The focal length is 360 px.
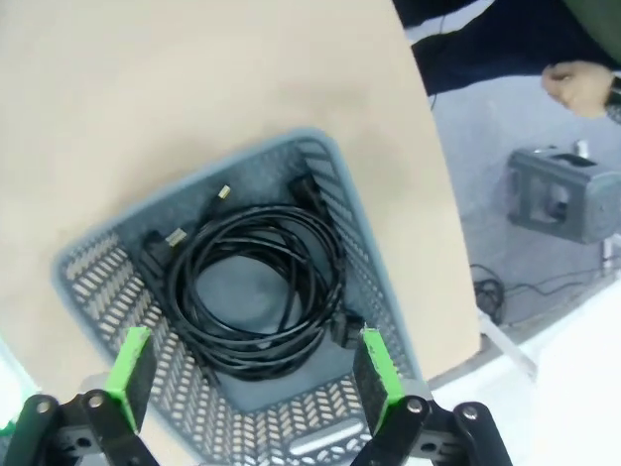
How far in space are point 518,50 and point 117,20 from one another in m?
0.595

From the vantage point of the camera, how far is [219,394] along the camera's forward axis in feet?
1.279

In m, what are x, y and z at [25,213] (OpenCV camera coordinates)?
(-0.313, -0.023, 0.309)

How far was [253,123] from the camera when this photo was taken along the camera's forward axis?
324mm

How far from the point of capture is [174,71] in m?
0.297

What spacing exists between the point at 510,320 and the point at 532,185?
67.2 cm

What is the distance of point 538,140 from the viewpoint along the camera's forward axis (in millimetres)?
1288

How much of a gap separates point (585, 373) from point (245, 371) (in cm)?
64.6

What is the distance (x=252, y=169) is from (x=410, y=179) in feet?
0.528

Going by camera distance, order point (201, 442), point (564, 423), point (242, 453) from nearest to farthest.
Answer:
point (201, 442) < point (242, 453) < point (564, 423)

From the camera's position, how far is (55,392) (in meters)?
0.377

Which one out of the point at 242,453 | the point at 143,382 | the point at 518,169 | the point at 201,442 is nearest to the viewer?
the point at 143,382

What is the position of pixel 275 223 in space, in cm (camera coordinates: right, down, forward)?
(-3.3, -0.9, 34.1)

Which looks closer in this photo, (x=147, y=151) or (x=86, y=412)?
(x=86, y=412)

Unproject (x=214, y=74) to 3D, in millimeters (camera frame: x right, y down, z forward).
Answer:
(-88, -146, 305)

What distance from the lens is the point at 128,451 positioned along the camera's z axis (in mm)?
69

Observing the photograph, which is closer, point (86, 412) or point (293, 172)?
point (86, 412)

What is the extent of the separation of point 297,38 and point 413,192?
19.5cm

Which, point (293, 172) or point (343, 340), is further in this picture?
point (343, 340)

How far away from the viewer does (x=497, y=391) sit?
1389 mm

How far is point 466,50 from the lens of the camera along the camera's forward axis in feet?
2.106

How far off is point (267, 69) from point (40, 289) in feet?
1.150

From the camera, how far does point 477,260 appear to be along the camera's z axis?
1408mm
